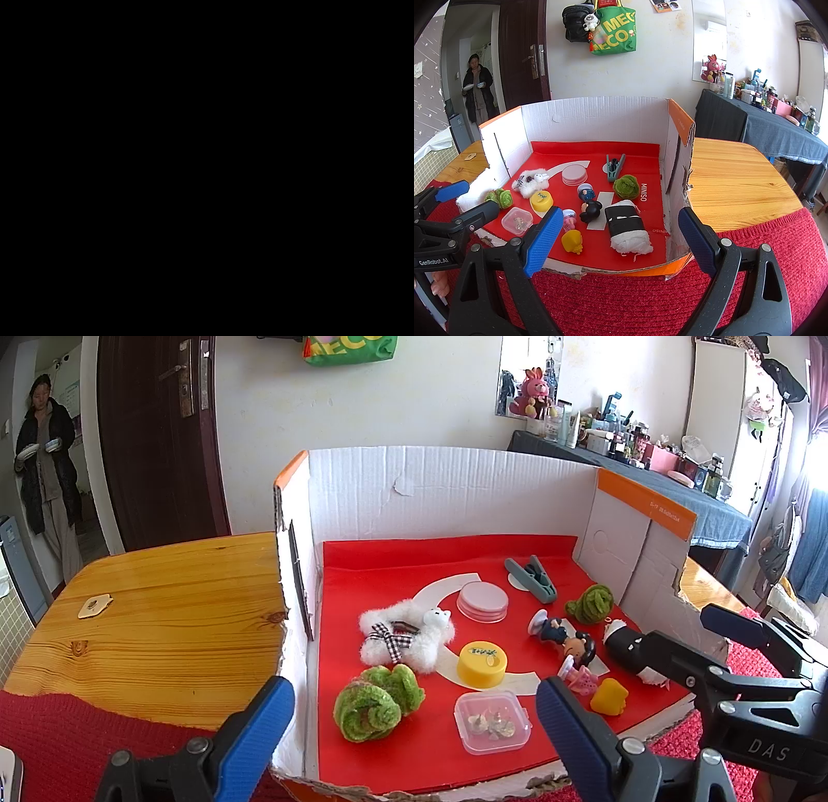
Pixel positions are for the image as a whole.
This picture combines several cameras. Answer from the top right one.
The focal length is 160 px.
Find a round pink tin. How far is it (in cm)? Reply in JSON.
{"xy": [574, 174], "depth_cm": 23.3}
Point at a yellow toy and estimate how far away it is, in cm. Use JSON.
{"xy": [572, 241], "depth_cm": 12.9}
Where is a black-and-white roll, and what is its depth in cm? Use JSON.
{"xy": [628, 224], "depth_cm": 13.8}
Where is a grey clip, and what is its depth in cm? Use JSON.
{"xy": [614, 167], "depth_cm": 24.7}
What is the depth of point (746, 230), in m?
0.143
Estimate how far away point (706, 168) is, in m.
0.265
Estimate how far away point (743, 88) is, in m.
0.853
